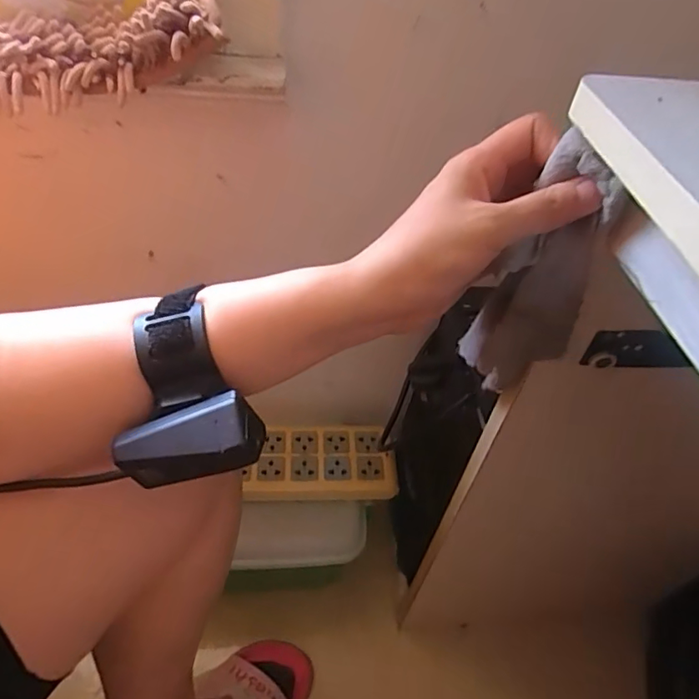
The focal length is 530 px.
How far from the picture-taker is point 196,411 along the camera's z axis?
0.260 metres

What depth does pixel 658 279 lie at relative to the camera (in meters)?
0.242

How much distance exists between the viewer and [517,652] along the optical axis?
738 mm

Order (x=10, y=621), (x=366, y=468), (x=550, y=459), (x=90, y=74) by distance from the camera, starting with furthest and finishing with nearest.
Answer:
1. (x=366, y=468)
2. (x=550, y=459)
3. (x=90, y=74)
4. (x=10, y=621)

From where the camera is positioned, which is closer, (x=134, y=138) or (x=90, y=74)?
(x=90, y=74)

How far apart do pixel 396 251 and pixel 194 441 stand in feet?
0.438

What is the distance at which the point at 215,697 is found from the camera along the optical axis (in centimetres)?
60.7

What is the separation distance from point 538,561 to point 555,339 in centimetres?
59.9

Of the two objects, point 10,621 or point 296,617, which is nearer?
point 10,621

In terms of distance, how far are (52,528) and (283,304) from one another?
188 mm

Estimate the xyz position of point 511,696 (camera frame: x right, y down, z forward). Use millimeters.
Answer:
(217, 463, 711)

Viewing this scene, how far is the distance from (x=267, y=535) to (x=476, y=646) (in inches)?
13.53

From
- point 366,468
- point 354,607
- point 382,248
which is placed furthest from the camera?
point 354,607

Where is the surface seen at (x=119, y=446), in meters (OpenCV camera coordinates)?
(-0.114, 0.048, 0.263)

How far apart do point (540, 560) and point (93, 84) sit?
796 mm

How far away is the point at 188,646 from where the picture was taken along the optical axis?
44.1cm

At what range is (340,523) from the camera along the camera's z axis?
2.141 ft

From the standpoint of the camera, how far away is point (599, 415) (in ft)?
1.762

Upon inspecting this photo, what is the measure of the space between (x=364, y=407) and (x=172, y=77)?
0.481 metres

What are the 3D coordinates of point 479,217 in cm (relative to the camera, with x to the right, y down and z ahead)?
(6.3, -6.4, 25.8)

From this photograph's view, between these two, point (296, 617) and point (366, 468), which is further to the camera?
point (296, 617)

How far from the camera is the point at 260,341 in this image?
0.277 metres

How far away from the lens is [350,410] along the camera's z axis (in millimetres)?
750
